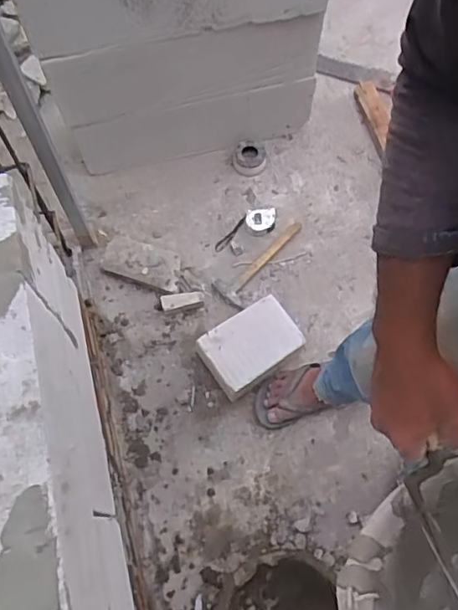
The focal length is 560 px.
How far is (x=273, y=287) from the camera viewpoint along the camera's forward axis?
4.476ft

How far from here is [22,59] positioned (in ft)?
5.211

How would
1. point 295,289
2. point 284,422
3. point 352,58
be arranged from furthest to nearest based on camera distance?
point 352,58 > point 295,289 > point 284,422

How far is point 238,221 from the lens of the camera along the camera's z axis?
4.744 feet

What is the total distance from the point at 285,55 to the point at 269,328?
611 mm

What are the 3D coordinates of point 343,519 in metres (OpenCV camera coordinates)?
(0.237, 0.441, 1.162)

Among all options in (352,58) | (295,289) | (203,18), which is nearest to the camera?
(203,18)

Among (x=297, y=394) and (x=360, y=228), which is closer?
(x=297, y=394)

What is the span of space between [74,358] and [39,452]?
30.9 cm

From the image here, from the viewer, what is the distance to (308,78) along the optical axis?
135.0 cm

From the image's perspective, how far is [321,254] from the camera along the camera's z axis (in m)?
1.392

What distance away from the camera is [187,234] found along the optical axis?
4.695 ft

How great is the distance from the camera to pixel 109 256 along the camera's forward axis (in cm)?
135.3

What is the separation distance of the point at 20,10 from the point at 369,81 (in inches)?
36.48

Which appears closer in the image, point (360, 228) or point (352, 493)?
point (352, 493)

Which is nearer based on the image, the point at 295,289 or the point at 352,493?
the point at 352,493

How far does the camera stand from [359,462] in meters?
1.218

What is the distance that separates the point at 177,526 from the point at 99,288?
573 millimetres

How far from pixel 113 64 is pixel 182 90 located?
0.168m

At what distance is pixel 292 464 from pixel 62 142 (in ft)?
3.230

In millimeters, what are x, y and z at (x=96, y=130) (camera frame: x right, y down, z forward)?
(-316, -420, 1356)

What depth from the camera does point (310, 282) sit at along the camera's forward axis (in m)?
1.373

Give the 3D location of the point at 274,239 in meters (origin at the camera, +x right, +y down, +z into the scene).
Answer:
(0.114, -0.164, 1.400)
